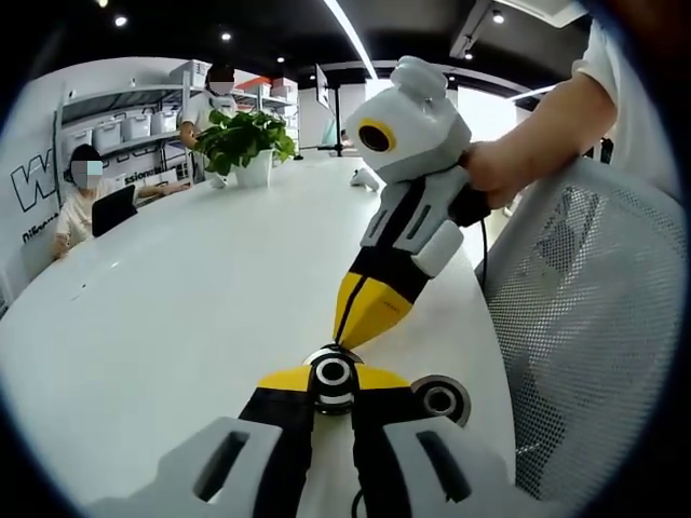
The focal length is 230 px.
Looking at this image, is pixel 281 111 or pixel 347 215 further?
pixel 281 111

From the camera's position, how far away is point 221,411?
0.358 ft

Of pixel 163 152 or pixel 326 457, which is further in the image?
pixel 163 152

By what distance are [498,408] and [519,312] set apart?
106mm

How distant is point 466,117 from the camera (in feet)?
13.51

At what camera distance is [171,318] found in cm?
17.8

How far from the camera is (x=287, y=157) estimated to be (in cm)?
74.3

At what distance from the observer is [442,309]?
7.68 inches

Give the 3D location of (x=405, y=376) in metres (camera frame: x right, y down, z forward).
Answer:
(0.044, 0.079, 0.138)

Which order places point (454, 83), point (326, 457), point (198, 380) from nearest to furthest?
point (326, 457)
point (198, 380)
point (454, 83)

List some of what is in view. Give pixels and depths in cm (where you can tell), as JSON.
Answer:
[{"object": "white pot", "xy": [256, 168], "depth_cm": 70.2}, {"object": "rubber ring", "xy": [334, 364]}, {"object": "leafy plant", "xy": [243, 135], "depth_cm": 60.6}, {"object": "table", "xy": [193, 292], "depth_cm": 21.7}]

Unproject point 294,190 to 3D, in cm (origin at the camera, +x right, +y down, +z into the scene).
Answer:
(-13.7, -20.9, 63.5)

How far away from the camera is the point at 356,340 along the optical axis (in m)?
0.14

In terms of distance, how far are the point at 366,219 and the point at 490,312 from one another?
0.26m

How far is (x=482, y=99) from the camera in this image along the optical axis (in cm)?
373.4

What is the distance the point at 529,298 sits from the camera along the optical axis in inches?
6.32

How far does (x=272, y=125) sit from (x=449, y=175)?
0.73 m

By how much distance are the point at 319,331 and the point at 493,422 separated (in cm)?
15.1
